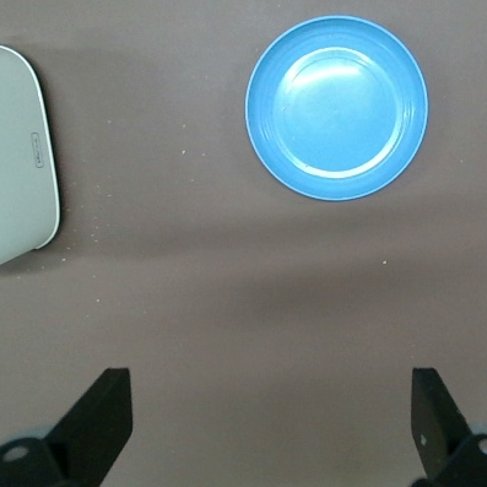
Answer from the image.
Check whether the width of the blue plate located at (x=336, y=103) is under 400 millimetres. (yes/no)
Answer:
Yes.
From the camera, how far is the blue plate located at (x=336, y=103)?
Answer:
531 millimetres.
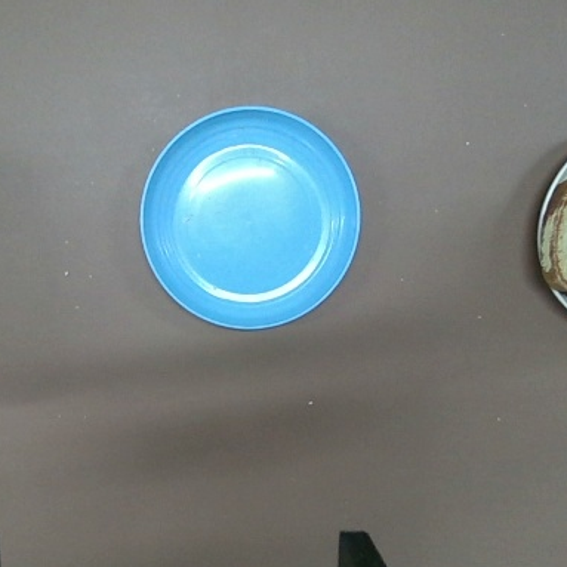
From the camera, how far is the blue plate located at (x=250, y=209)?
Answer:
532 millimetres.
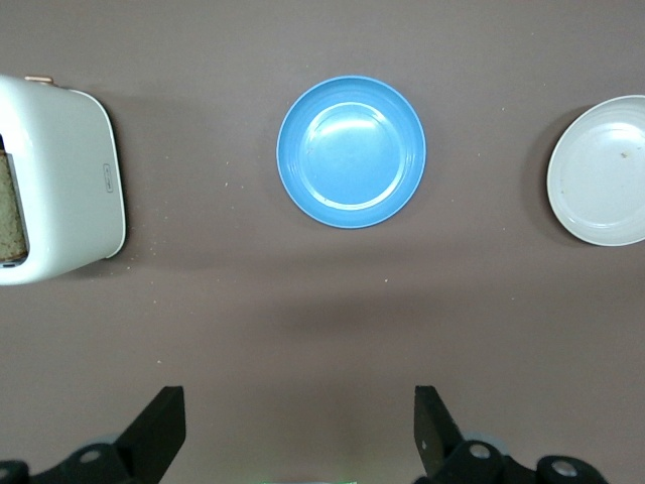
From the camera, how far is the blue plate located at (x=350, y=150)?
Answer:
534 millimetres.
